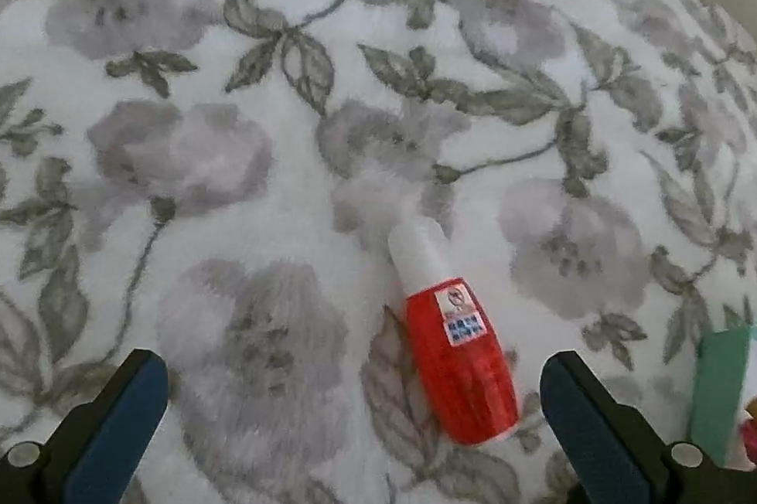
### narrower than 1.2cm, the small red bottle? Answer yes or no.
No.

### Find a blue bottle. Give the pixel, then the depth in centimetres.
Not in view.

